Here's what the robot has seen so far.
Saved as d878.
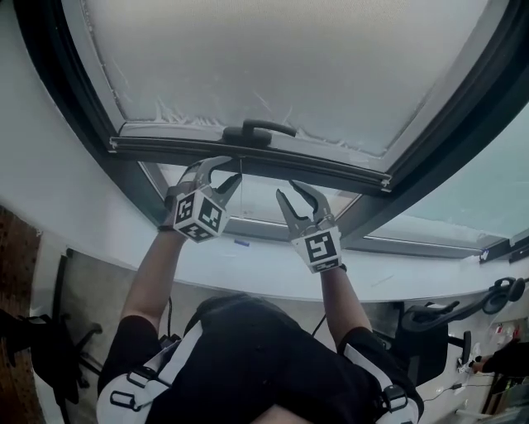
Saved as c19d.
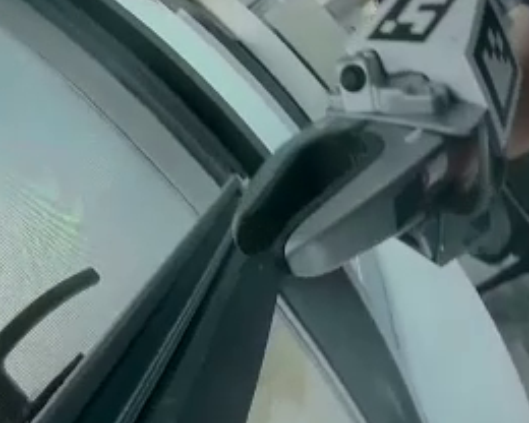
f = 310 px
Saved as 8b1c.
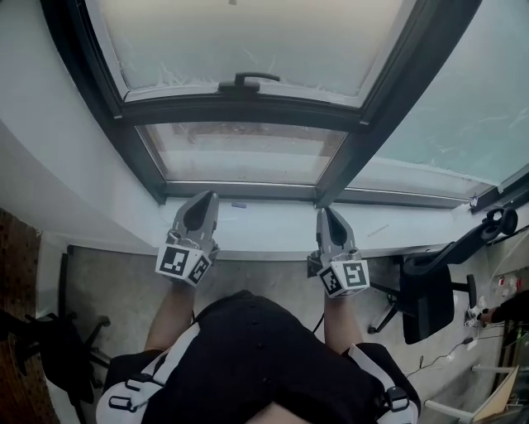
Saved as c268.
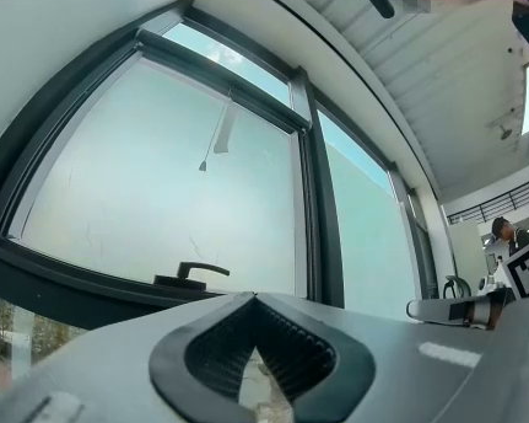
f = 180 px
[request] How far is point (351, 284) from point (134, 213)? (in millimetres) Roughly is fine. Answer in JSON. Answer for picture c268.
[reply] {"estimate_mm": 851}
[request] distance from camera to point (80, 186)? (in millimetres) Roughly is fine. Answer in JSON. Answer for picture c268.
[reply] {"estimate_mm": 294}
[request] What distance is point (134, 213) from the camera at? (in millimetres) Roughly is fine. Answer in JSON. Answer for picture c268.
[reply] {"estimate_mm": 361}
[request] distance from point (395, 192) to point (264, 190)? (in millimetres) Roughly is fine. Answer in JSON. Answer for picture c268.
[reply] {"estimate_mm": 1939}
